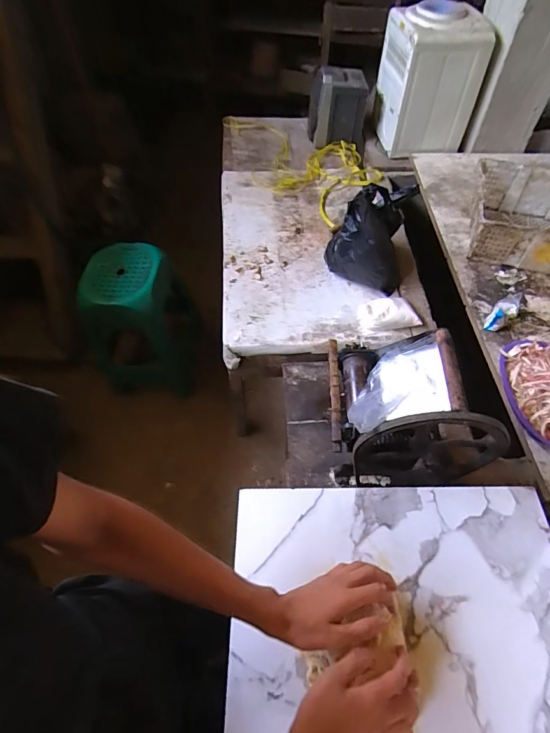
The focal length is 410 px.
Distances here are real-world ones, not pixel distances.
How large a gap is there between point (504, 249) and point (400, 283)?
338 mm

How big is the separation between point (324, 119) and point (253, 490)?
1.67 meters

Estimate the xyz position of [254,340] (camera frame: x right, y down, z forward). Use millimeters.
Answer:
(-54, -73, 1135)

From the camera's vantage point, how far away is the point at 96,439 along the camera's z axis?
159.8 centimetres

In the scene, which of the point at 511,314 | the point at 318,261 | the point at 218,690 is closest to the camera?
the point at 218,690

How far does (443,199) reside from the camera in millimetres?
1506

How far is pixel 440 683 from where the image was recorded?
514 mm

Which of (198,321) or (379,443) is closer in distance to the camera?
(379,443)

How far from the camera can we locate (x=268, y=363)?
1.18m

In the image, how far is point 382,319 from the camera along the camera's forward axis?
1.13 metres

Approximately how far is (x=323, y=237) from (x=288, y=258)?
17.7cm

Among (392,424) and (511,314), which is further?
(511,314)

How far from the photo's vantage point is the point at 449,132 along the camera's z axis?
64.20 inches

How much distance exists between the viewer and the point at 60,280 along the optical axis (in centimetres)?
160.6

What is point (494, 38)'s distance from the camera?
1.42m

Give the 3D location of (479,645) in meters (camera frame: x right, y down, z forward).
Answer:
(0.278, 0.379, 0.533)

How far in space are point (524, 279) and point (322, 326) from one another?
68.1cm

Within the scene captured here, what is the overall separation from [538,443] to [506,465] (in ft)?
0.29

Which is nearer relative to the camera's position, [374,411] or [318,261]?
[374,411]

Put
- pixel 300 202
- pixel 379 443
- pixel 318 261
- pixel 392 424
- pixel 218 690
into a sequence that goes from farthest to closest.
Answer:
pixel 300 202 → pixel 318 261 → pixel 379 443 → pixel 392 424 → pixel 218 690

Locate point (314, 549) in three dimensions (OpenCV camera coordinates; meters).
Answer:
(0.062, 0.275, 0.609)

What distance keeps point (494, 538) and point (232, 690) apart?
0.43 m

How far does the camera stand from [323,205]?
59.39 inches
